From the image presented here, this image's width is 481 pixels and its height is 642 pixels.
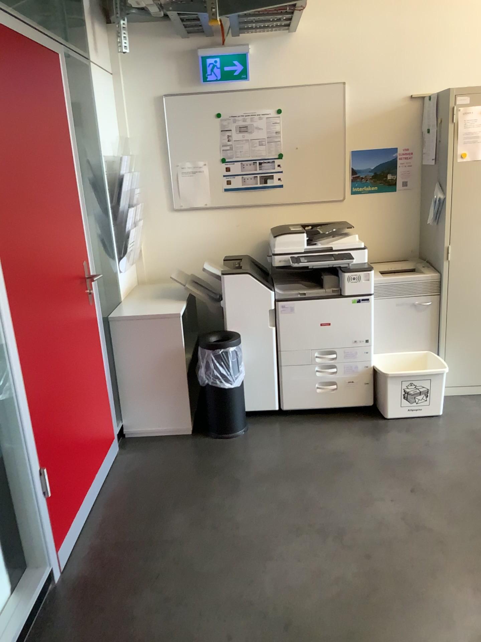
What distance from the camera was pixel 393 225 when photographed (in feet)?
12.3

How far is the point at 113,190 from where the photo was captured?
11.5ft

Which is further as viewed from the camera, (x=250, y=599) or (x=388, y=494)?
(x=388, y=494)

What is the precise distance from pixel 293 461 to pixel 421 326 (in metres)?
1.27

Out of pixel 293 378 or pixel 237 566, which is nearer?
pixel 237 566

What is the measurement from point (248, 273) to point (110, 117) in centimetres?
138

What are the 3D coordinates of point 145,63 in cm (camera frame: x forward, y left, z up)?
(347, 61, 164)

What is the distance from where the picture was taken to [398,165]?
3613mm

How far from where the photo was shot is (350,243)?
3.28m

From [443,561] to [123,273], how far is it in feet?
8.71

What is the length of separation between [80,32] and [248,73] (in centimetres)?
108

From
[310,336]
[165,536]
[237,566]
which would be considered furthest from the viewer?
[310,336]

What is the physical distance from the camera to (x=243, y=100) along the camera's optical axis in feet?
11.5

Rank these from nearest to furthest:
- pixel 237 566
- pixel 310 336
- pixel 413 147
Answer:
pixel 237 566, pixel 310 336, pixel 413 147

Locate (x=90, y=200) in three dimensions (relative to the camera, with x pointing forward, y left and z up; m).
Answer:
(2.94, 0.83, 0.63)

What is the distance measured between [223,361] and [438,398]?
4.44 feet

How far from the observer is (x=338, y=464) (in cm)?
282

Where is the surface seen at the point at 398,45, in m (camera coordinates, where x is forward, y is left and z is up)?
(3.42, -1.02, 1.73)

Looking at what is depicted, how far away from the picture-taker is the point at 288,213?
3717 millimetres

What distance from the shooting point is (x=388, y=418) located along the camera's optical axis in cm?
324

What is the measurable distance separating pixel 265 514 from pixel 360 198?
2240mm

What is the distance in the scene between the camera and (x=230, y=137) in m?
3.58

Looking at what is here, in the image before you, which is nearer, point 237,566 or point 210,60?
point 237,566
